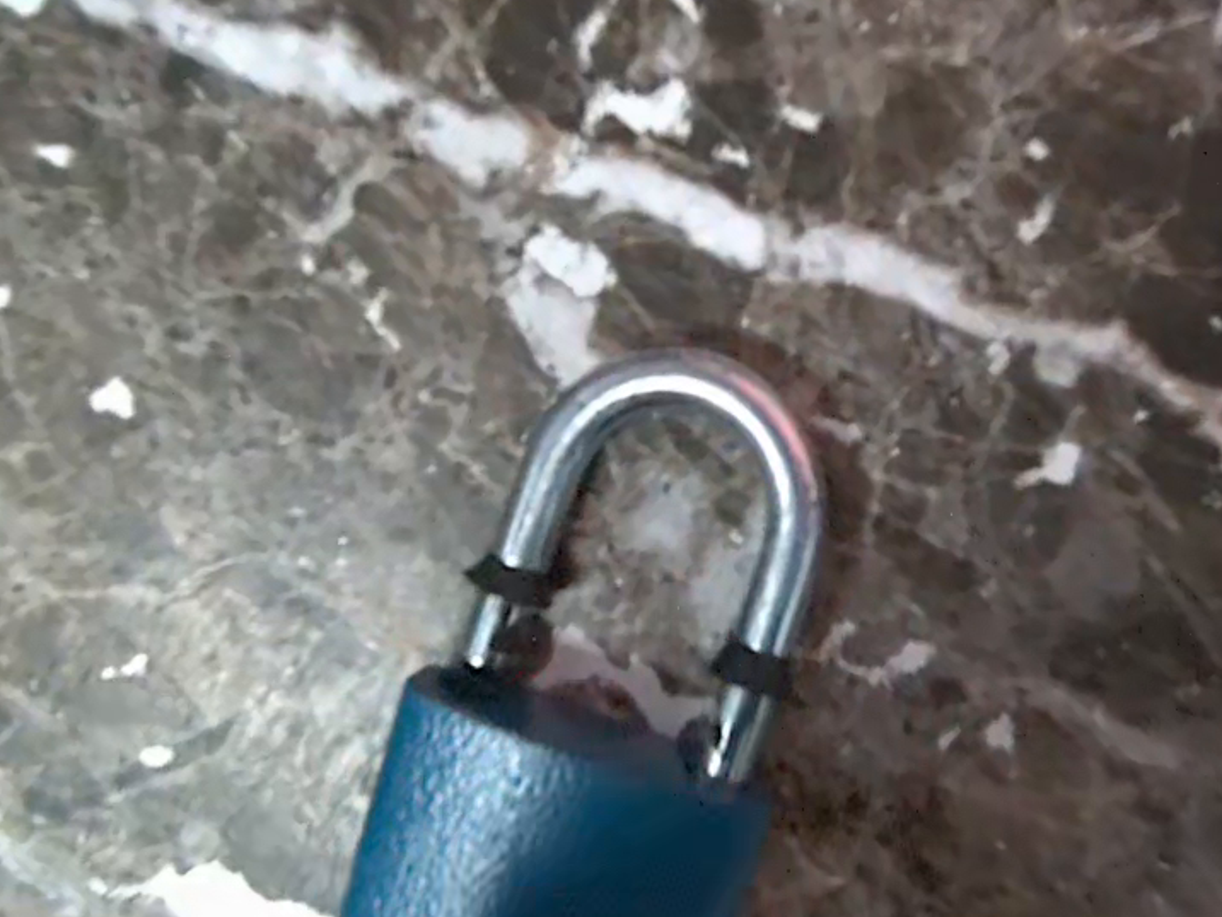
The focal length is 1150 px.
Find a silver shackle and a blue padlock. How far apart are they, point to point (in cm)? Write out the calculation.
Silver shackle: at (657, 383), depth ≈ 11.5 cm
Blue padlock: at (555, 852), depth ≈ 10.8 cm
Difference across the image ≈ 4.3 cm
Depth difference = 11.5 − 10.8 = 0.7 cm
Distance = √(difference across the image² + depth difference²) = √(4.3² + 0.7²) = 4.4 cm
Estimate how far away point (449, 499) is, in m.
0.121
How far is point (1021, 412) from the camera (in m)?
0.118
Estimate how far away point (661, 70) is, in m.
0.117
